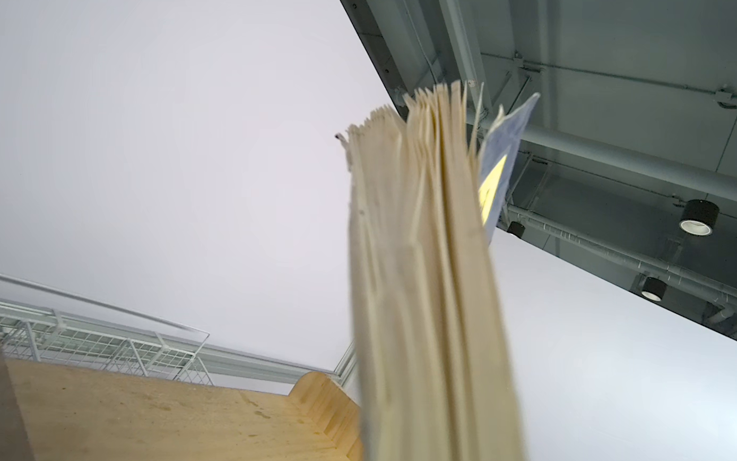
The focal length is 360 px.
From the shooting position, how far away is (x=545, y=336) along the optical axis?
0.795m

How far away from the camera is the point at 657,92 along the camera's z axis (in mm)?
2312

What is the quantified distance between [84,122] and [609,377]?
944 millimetres

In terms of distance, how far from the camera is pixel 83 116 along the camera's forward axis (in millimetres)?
409

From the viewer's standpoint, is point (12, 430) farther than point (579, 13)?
No

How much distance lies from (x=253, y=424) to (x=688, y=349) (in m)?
0.820

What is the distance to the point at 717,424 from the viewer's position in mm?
603

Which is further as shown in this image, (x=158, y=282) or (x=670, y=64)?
(x=670, y=64)

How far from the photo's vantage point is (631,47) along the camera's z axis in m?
2.190

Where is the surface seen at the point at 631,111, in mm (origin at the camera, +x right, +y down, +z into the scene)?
(2116, -893, 2572)

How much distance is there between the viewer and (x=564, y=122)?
122.38 inches

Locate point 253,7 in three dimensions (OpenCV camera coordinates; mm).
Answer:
(-146, -272, 480)

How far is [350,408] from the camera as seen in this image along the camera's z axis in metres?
0.493

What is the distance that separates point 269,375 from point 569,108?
324.8cm

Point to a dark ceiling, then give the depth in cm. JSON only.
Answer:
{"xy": [729, 10], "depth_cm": 167.9}

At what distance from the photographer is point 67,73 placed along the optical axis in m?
0.387

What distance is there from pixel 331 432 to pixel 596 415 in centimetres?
56.7

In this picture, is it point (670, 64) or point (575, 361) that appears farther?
point (670, 64)
